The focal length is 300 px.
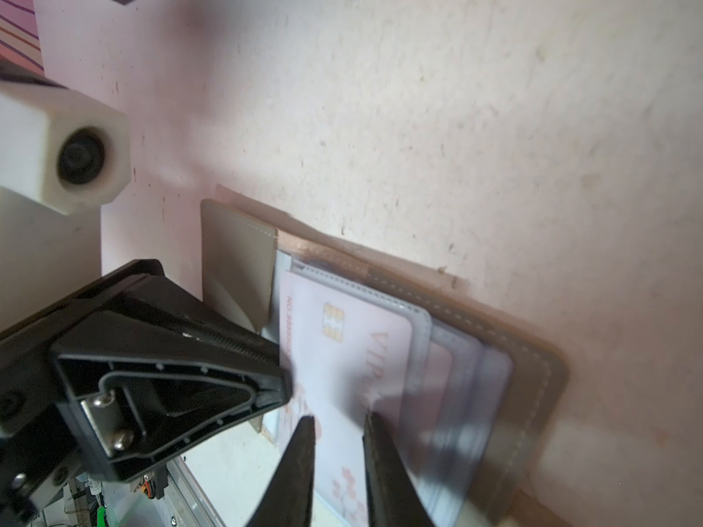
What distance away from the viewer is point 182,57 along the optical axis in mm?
151

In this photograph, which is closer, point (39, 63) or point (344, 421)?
point (344, 421)

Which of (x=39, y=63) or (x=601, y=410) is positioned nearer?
(x=601, y=410)

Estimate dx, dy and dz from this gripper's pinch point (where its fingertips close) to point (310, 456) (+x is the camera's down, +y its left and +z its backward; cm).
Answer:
(-0.1, 0.7, 1.4)

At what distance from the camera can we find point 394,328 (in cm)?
8.7

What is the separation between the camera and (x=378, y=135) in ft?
0.288

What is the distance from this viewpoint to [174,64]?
15.8cm

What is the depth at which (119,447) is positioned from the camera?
0.366 feet

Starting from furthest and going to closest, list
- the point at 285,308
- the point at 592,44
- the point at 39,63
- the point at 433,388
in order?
the point at 39,63 → the point at 285,308 → the point at 433,388 → the point at 592,44

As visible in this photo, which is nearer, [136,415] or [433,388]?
[433,388]

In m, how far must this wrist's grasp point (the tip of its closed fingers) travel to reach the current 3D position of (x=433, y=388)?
0.034

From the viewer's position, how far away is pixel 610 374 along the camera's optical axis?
6.7cm

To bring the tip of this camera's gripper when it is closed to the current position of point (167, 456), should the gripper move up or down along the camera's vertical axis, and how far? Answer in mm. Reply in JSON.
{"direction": "down", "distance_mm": 24}

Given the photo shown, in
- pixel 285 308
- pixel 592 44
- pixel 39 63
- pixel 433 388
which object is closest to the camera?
pixel 592 44

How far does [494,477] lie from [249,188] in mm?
132

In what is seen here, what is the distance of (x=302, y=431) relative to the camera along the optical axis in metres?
0.083

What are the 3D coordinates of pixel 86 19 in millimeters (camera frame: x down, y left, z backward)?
(-199, 231, -248)

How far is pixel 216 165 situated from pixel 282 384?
0.104 metres

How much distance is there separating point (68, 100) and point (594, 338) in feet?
0.518

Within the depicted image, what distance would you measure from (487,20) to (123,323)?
145 mm

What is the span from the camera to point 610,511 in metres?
0.071

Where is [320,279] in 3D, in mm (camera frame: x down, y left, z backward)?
(5, 11, -98)

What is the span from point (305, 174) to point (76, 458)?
0.471ft

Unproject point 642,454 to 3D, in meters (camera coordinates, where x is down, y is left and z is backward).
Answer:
(0.039, -0.063, -0.066)

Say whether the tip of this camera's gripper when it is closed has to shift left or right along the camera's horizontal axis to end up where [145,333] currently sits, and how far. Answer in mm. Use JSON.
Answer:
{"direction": "left", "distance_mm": 74}

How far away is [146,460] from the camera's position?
0.387ft

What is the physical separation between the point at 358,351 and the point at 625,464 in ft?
0.220
